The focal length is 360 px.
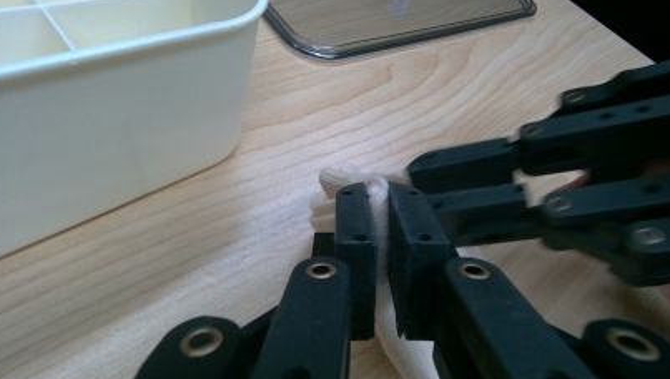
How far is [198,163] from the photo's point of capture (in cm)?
15.9

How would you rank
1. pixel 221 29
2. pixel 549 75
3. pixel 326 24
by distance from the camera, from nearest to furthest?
1. pixel 221 29
2. pixel 326 24
3. pixel 549 75

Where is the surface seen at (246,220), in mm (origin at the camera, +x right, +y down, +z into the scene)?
(-39, 14, 161)

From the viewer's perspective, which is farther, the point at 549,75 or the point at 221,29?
the point at 549,75

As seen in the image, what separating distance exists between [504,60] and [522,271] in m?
0.197

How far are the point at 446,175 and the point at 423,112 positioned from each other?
11.9 centimetres

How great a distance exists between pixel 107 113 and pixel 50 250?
6.5 centimetres

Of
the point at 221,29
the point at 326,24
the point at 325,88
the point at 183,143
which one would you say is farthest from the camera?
the point at 326,24

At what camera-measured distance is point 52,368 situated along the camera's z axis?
0.378ft

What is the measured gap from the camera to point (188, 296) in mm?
137

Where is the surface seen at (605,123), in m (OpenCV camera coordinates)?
(0.094, -0.023, 0.122)

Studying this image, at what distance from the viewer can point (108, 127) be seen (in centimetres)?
11.1

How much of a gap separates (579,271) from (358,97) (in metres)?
0.162

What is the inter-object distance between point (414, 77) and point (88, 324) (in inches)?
9.03

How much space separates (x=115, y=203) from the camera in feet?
0.468

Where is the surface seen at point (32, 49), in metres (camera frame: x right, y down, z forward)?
(-0.114, -0.053, 0.138)

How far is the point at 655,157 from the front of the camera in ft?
0.406

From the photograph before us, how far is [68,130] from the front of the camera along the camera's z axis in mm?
102

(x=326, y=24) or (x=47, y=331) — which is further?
(x=326, y=24)

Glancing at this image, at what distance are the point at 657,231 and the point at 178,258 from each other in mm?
157

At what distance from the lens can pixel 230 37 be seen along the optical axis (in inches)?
4.48

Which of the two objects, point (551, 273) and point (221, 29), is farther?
point (551, 273)

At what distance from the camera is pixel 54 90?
9.0 cm
